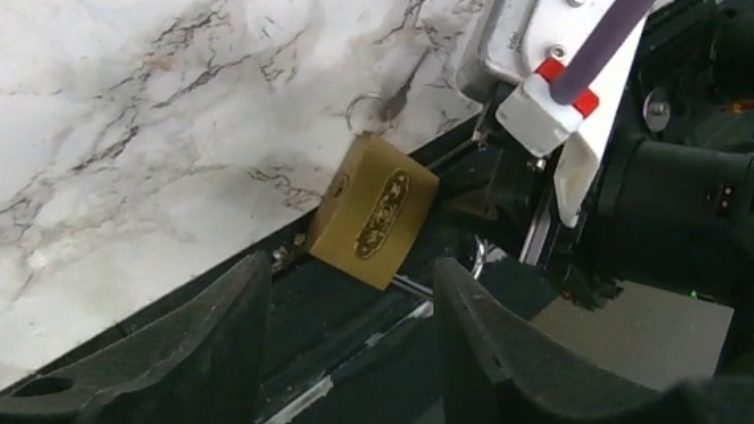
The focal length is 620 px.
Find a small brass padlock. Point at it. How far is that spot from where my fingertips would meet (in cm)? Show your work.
Where the fingertips would meet: at (352, 272), depth ≈ 14.9 cm
Small brass padlock: at (372, 210), depth ≈ 30.5 cm
Forward = object depth - fingertip depth = 30.5 - 14.9 = 15.6 cm
Right of the fingertips ≈ 0.3 cm
Down from the fingertips ≈ -1.0 cm
Straight-line distance = √(forward² + right² + down²) = √(15.6² + 0.3² + (-1.0)²) = 15.6 cm
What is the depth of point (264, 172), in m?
0.29
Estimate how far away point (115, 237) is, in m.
0.26
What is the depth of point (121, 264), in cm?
26.2
